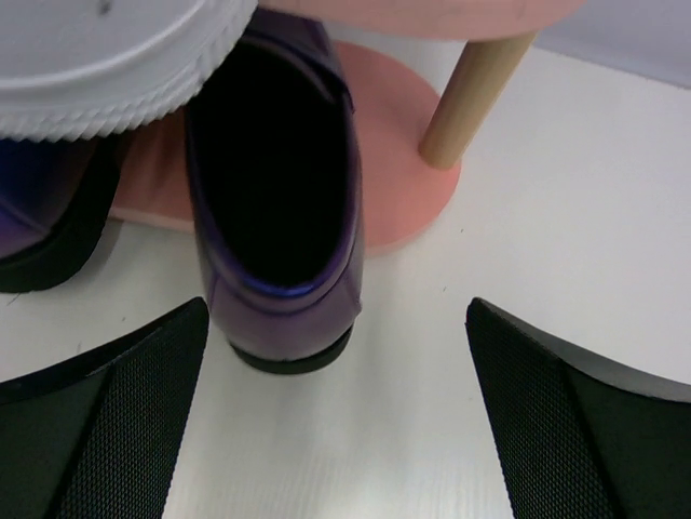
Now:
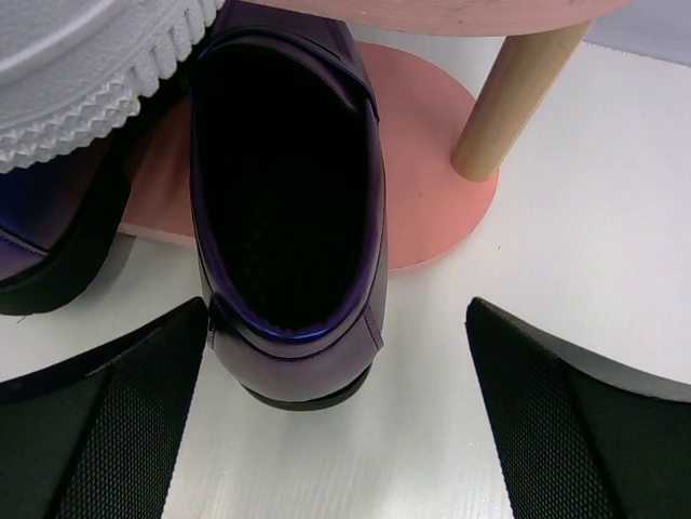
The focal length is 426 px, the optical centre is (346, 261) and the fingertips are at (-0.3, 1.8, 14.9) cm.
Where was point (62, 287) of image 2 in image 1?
[60, 265]
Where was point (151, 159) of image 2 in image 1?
[135, 155]
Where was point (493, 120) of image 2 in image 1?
[457, 114]
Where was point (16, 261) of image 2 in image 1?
[19, 238]
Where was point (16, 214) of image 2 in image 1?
[23, 194]
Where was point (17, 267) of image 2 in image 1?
[20, 245]
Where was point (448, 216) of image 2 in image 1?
[416, 201]
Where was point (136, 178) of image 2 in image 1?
[123, 170]
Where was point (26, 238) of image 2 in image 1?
[30, 216]
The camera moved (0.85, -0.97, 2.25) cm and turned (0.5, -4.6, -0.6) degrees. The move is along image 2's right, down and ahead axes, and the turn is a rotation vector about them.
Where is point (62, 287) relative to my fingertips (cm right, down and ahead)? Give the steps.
In image 1: (60, 265)
Lens distortion: small
Without the rotation = (60, 265) rotated by (-0.5, 4.6, 0.6) degrees = (107, 266)
Parallax in x = 107 - 62 = 45 px
Pixels from centre = 107 - 346 = -239 px
Depth = (focal length * move right - pixels from centre * move ahead) / parallax = (426 * 0.85 - (-239) * 2.25) / 45 = (362.1 - (-537.75)) / 45 = 899.85 / 45 = 20.0 cm
Right of the camera: about -13.6 cm
Down from the camera: about 1.2 cm
From the fingertips = (right, down, depth) - fingertips = (-13.6, 1.2, 20.0) - (-0.3, 1.8, 14.9) = (-13.3, -0.6, 5.1) cm
Between the fingers? no
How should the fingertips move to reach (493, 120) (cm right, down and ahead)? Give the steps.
In image 1: (457, 114)
Lens distortion: small
Without the rotation = (457, 114) rotated by (-0.5, 4.6, 0.6) degrees = (496, 116)
Parallax in y = 116 - 120 = -4 px, too small to triangulate
Depth by eye: about 22.2 cm
Right of the camera = (x - centre x) * depth / focal length = (493 - 346) * 22.2 / 426 = 7.7 cm
Down from the camera = (y - centre y) * depth / focal length = (120 - 261) * 22.2 / 426 = -7.3 cm
From the fingertips = (right, down, depth) - fingertips = (7.7, -7.3, 22.2) - (-0.3, 1.8, 14.9) = (8.0, -9.1, 7.3) cm
Between the fingers? no
